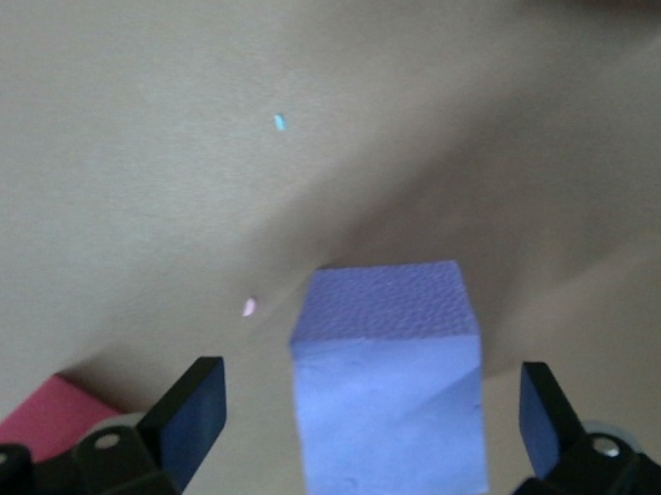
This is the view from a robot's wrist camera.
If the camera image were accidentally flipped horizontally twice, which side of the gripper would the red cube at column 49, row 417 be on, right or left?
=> left
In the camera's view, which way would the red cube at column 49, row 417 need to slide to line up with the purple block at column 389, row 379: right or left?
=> right
